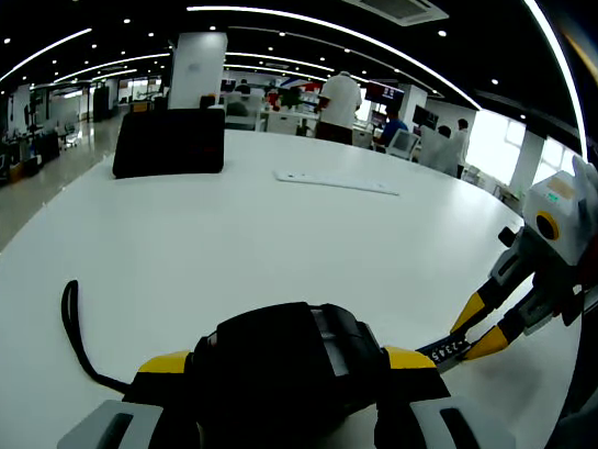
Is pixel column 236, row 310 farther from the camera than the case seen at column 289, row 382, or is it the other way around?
Pixel column 236, row 310, it's more distant.

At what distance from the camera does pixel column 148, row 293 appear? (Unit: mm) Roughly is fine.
Maybe 162 mm.

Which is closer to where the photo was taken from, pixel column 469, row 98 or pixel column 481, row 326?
Pixel column 481, row 326 is closest.

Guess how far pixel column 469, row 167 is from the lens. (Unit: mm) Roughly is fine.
It's roughly 4693 mm from the lens.

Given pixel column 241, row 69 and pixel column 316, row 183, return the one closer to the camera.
I'd say pixel column 316, row 183.

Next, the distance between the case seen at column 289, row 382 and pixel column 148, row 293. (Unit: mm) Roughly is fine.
About 164 mm.

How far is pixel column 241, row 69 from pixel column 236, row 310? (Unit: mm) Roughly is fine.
About 6914 mm, straight-line.

